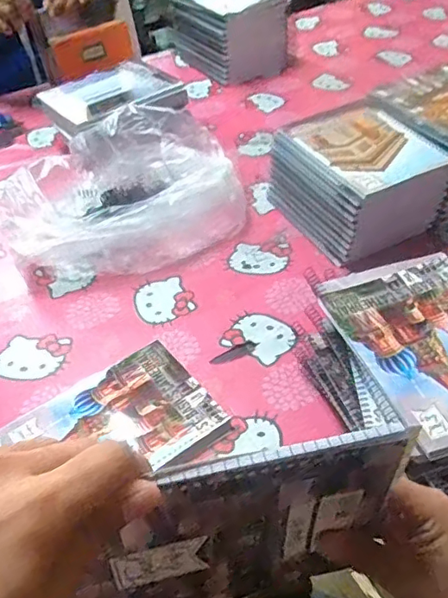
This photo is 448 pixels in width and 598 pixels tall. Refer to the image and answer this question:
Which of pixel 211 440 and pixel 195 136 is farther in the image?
pixel 195 136

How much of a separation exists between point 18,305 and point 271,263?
342mm

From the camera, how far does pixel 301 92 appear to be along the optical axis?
113.9cm

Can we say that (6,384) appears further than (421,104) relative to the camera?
No

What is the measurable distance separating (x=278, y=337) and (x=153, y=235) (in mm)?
228

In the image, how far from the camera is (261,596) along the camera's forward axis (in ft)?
1.08

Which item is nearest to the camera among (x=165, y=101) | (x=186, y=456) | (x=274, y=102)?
(x=186, y=456)

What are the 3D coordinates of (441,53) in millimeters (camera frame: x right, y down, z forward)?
(477, -535, 1224)

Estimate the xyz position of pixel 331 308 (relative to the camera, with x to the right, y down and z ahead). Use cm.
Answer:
(10.7, 0.9, 54.3)

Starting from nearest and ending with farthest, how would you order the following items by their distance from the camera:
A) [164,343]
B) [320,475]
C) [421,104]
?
1. [320,475]
2. [164,343]
3. [421,104]

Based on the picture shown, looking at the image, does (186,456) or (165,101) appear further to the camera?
(165,101)

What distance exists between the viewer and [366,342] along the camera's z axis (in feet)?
1.66

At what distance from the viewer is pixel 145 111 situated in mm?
811

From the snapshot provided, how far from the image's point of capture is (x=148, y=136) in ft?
2.73

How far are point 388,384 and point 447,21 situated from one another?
1.21 metres

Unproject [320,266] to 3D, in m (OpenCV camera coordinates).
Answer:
(0.130, -0.043, 0.737)

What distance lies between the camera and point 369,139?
29.52 inches

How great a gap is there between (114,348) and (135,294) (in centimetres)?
9.4

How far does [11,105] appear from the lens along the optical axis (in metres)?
1.18

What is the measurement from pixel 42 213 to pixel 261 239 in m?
0.30

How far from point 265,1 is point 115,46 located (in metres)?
0.32

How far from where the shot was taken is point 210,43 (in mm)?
1162

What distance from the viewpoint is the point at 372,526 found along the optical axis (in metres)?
0.31
